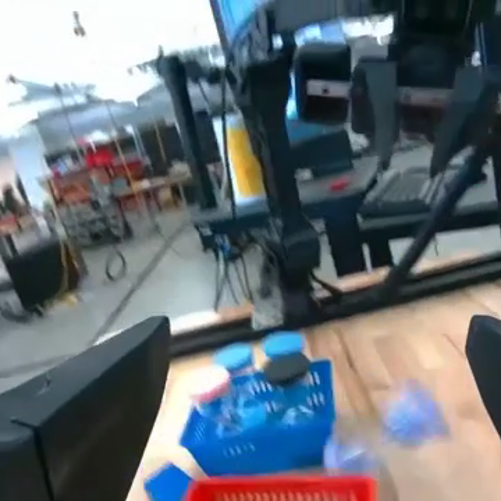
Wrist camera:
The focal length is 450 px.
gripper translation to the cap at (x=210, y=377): 8.0 centimeters to the left, 21.0 centimeters down and 27.8 centimeters forward
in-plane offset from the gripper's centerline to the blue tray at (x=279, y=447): 1.3 centimeters to the left and 26.1 centimeters down
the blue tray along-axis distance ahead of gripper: 24.1 centimeters
